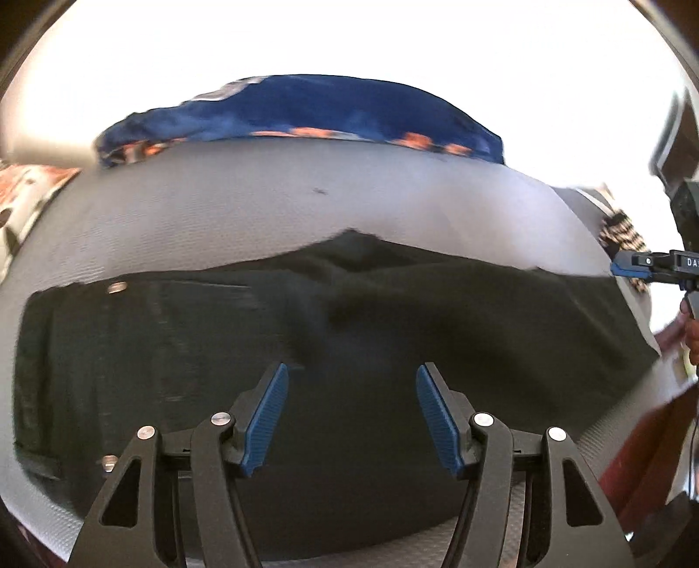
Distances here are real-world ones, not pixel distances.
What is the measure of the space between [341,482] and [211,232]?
24.5 cm

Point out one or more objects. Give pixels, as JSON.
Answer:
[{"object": "grey mesh-covered bed", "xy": [306, 210]}, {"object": "black-and-cream striped knit", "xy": [621, 236]}]

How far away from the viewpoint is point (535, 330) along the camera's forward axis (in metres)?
0.22

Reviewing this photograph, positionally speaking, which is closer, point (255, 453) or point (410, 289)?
point (255, 453)

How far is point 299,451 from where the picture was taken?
14.1 centimetres

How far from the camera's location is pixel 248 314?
187 mm

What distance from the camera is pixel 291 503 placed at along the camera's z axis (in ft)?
0.39

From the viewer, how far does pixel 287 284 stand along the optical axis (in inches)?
8.04

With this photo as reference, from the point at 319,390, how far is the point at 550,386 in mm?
208

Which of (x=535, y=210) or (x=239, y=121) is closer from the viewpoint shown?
(x=239, y=121)

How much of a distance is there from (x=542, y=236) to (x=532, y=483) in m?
0.43

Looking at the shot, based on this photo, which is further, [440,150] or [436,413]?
[440,150]

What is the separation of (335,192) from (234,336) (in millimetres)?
212

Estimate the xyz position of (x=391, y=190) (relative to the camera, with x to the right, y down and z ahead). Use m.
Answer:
(0.053, -0.140, 0.333)

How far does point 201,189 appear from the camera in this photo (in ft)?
0.92

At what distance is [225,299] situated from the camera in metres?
0.19

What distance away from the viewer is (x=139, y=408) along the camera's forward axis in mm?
128

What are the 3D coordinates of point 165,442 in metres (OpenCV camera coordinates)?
(-0.059, 0.047, 0.062)
